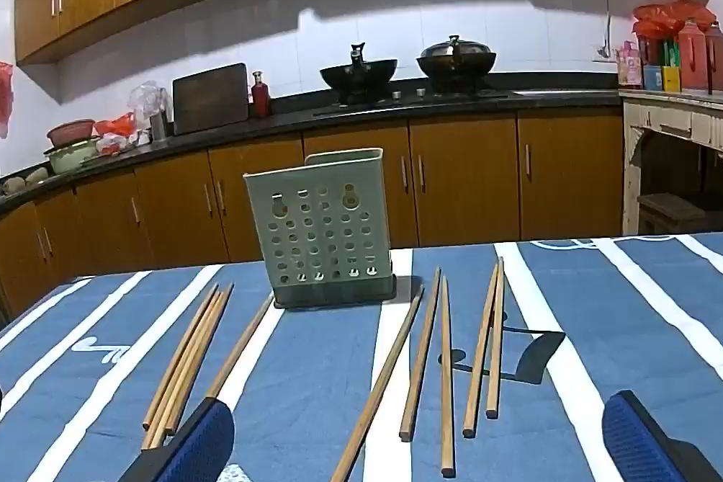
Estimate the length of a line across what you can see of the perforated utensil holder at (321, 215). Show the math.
Actual size ≈ 12.9 cm
Edges: (257, 236), (386, 223)
Size in pixels = sqrt((386 - 257)^2 + (236 - 223)^2) = 130 px
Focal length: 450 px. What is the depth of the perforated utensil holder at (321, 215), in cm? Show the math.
Distance = focal length * actual size / size in pixels = 450 * 12.9 / 130 = 44.7 cm
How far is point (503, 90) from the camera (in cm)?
187.6
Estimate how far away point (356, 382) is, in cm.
32.7
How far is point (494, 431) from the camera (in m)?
0.267
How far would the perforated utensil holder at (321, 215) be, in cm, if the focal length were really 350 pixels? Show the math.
Distance = focal length * actual size / size in pixels = 350 * 12.9 / 130 = 34.7 cm
